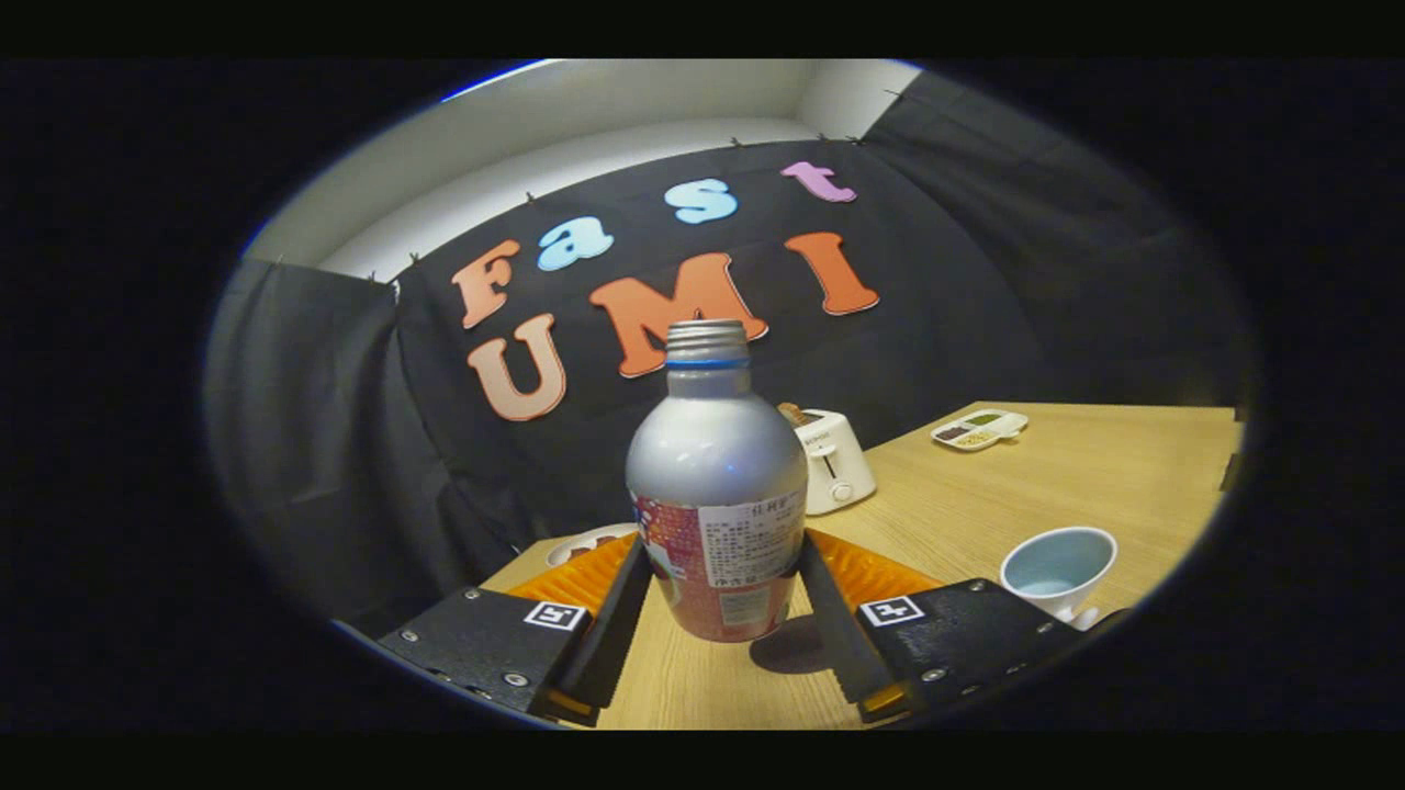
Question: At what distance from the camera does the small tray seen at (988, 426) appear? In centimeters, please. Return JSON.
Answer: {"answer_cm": 46.9}

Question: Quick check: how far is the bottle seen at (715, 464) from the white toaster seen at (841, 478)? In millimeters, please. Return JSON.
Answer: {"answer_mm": 429}

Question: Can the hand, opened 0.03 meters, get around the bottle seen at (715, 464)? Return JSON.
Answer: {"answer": false}

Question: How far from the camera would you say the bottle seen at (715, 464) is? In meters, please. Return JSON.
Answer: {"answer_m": 0.103}

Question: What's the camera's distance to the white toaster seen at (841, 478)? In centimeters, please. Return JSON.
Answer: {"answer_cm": 47.9}

